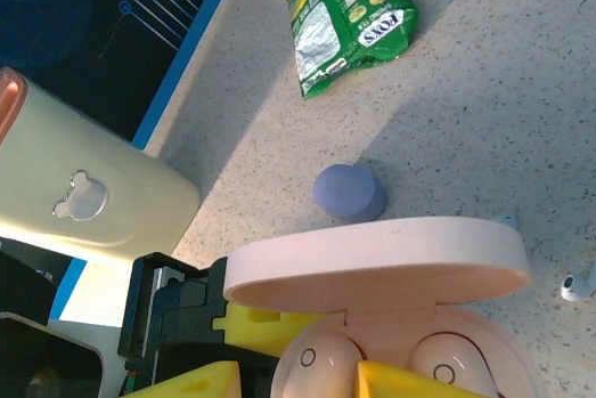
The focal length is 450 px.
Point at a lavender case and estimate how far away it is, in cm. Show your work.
Location: (348, 193)
Edge pixels: (312, 193), (386, 193)
Apparent size = 386 − 312 = 74 px
True size ≈ 5.9 cm
Distance = focal length × true size / apparent size = 450 × 5.9 / 74 = 35.9 cm
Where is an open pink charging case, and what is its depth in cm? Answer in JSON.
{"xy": [381, 266], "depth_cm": 7.1}
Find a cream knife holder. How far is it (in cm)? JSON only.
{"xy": [50, 180], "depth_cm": 38.0}
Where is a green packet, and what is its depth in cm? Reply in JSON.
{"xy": [352, 9], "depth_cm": 40.6}
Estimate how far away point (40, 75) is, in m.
0.57
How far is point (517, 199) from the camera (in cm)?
28.7
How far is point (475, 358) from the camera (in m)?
0.09
